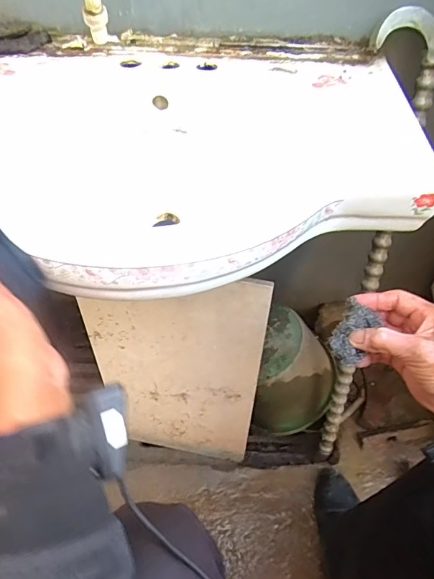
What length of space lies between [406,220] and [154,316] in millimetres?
389

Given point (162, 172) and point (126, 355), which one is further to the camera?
point (126, 355)

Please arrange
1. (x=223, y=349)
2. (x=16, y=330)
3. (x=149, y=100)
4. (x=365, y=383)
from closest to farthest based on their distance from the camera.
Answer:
(x=16, y=330) → (x=149, y=100) → (x=223, y=349) → (x=365, y=383)

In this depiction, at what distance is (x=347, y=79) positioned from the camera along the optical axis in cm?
57.5

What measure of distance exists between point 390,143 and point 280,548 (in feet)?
2.539

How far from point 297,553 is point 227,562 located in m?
0.142

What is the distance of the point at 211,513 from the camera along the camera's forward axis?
0.860 meters

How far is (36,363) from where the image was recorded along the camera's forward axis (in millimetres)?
321

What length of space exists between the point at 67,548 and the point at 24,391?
109 mm

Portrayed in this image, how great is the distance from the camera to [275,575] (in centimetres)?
81.7

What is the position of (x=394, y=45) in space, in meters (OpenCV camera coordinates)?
(0.251, -0.344, 0.597)

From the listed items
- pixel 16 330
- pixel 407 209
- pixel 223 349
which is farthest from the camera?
pixel 223 349

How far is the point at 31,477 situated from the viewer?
0.284 m

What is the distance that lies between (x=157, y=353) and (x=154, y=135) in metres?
0.350

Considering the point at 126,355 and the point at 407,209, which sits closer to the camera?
the point at 407,209

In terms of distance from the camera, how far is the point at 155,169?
0.619 meters

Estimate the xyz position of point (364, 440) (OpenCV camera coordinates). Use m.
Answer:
(0.341, 0.349, 0.979)

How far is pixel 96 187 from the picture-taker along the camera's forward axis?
23.97 inches

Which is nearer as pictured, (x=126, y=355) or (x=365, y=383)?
(x=126, y=355)

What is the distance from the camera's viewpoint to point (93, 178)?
0.603 metres

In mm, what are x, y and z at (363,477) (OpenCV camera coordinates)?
(323, 416, 937)

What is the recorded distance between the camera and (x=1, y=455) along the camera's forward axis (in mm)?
284

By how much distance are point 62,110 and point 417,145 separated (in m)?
0.448
